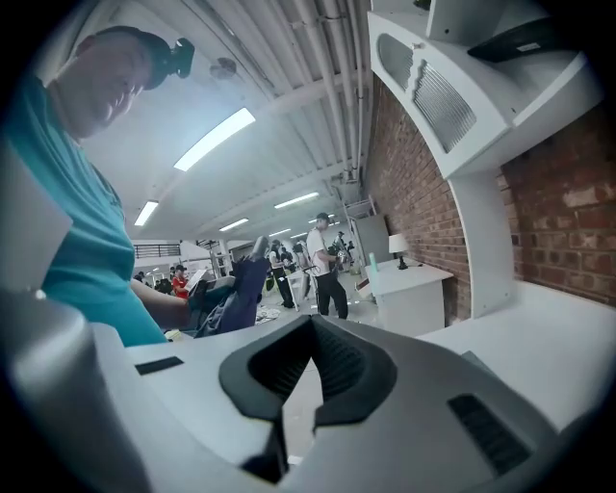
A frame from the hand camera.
Prompt: What distance is point 296,276 from the camera at, in feet?
Response: 9.5 ft

Prompt: Report the point-to-point distance between point 439,258 and point 354,229. [feet]
Response: 5.2 ft

Prompt: what depth is point 349,165 at
[feet]
Response: 7.9 ft

